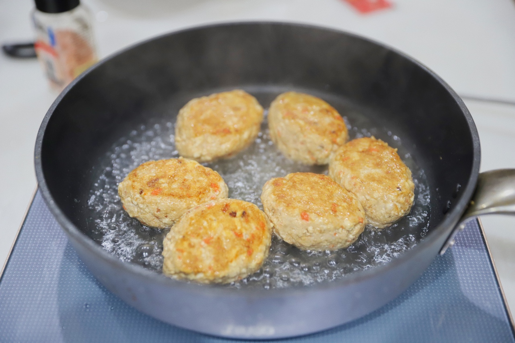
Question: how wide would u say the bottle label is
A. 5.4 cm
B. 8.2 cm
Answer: A

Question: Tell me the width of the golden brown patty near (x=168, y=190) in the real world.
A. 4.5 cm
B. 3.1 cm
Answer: A

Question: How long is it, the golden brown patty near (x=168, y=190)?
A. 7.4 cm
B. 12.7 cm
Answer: A

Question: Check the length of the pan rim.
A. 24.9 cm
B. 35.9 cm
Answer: A

